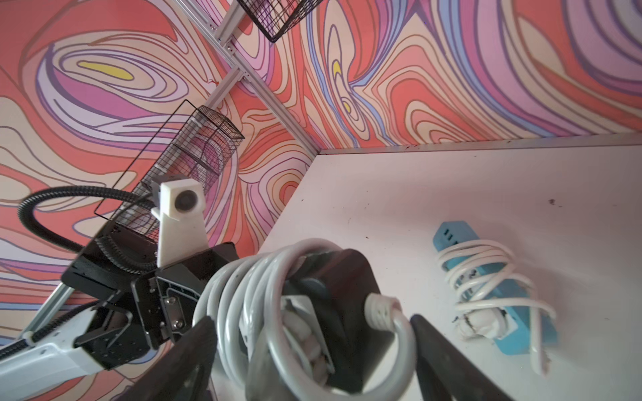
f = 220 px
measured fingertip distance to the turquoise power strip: 31.3 cm
